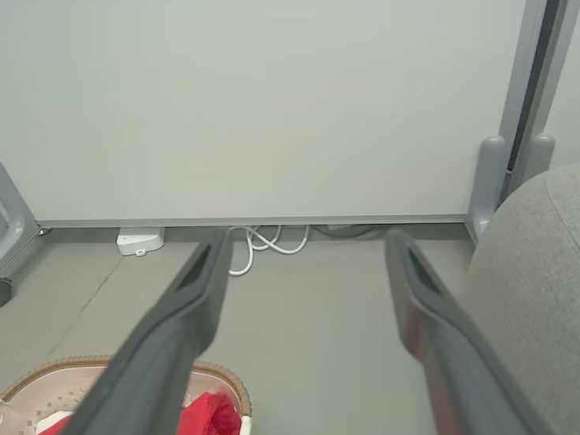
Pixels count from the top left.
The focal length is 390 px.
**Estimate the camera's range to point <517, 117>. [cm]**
60.2

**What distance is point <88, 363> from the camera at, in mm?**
460

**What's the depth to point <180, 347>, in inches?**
3.0

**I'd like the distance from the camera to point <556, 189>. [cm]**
33.4

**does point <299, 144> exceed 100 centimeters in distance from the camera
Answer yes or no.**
No.

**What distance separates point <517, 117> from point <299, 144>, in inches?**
14.4

